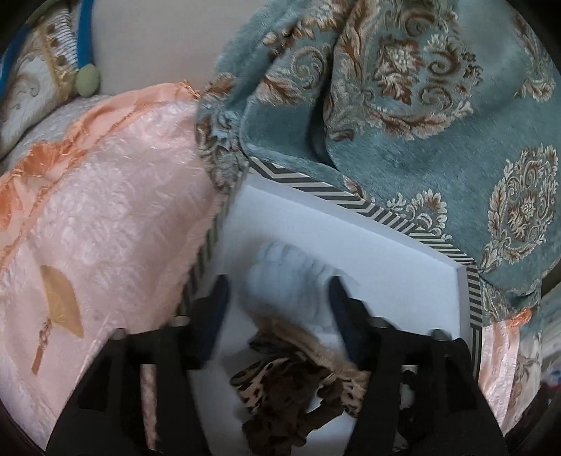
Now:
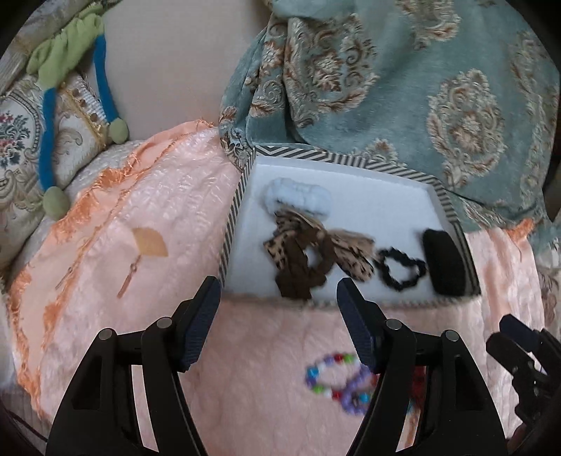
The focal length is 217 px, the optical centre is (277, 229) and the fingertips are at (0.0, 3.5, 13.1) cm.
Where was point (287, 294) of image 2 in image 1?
[258, 450]
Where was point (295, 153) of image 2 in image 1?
[315, 188]
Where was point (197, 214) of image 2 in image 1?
[126, 270]
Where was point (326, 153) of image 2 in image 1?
[364, 201]
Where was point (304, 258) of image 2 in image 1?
[294, 411]
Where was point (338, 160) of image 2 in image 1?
[378, 217]
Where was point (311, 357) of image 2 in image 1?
out of view
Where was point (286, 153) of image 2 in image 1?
[301, 184]
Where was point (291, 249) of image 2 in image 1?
[274, 395]
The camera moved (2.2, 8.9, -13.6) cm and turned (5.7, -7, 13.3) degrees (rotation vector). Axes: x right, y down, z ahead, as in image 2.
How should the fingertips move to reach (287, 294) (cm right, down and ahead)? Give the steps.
Match in image 1: (258, 450)
Lens distortion: too large to triangulate
Depth ≈ 20.8 cm
Right of the camera ≈ 1.0 cm
Down from the camera ≈ 6.4 cm
From the fingertips = (right, down, depth) − fingertips = (1.0, 6.4, 20.8) − (0.0, 3.5, 13.1) = (1.0, 2.9, 7.7) cm
Between the fingers? no
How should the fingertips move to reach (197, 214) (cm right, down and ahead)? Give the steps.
Match in image 1: (126, 270)
Lens distortion: too large to triangulate
Depth ≈ 27.9 cm
Right of the camera ≈ -10.8 cm
Down from the camera ≈ -2.0 cm
From the fingertips = (right, down, depth) − fingertips = (-10.8, -2.0, 27.9) − (0.0, 3.5, 13.1) = (-10.8, -5.5, 14.8) cm
Between the fingers? no
